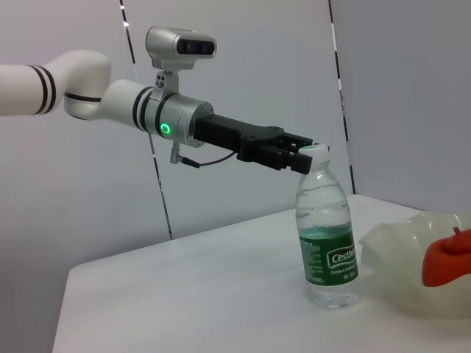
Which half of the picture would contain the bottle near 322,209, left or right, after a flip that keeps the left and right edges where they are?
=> right
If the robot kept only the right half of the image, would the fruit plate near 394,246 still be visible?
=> yes
